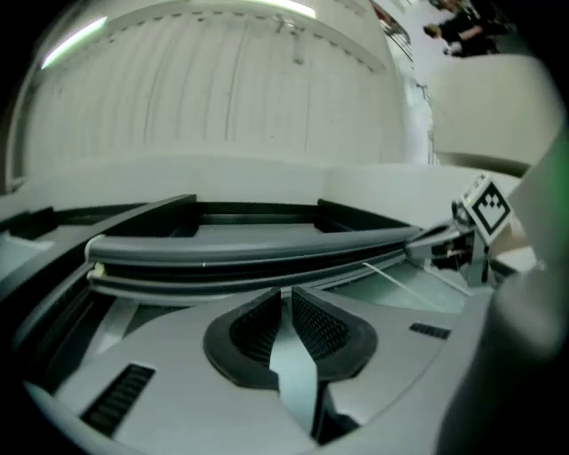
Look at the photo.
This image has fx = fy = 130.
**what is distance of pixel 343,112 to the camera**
121.8 cm

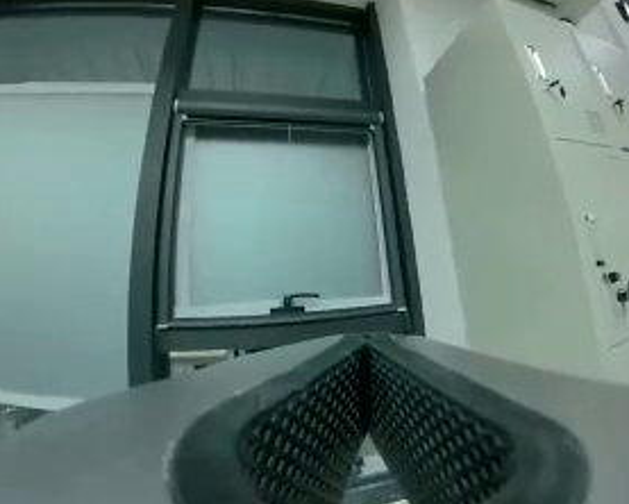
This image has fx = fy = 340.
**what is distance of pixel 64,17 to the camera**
115.6 cm

